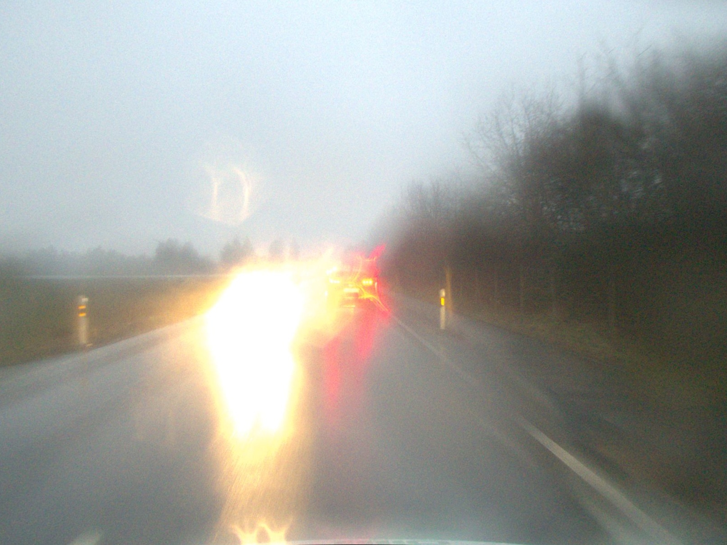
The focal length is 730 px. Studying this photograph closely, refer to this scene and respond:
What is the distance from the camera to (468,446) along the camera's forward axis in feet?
21.7

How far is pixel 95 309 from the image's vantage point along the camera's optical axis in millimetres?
16408

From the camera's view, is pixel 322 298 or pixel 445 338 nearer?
pixel 445 338

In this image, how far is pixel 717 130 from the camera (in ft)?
42.4

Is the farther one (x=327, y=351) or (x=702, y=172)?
(x=327, y=351)

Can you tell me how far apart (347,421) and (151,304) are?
2148 cm

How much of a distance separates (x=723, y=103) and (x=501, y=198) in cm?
1858

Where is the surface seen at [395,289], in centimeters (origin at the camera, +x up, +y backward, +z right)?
(-54, -2455, 108)

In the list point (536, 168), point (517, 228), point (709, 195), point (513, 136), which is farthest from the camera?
point (513, 136)

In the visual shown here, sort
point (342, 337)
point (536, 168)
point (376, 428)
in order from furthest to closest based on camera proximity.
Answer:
point (342, 337) > point (536, 168) > point (376, 428)

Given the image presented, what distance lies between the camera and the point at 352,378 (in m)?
24.3

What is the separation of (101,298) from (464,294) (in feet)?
31.0

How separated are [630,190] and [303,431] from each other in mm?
14816

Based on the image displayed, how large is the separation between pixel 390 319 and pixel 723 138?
13.4 meters

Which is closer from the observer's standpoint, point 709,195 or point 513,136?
point 709,195

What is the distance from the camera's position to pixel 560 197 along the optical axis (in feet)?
78.7

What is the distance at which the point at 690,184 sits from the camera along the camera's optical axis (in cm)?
1459

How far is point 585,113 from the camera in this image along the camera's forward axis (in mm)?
20966

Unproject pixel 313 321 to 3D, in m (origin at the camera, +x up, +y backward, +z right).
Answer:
(-1.56, -24.41, -1.67)

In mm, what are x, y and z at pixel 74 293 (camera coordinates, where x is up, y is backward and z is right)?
(-447, -16308, -6466)

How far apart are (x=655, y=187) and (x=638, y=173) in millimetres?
1083

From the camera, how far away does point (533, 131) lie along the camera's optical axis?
1239 inches

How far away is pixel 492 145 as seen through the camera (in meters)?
38.1
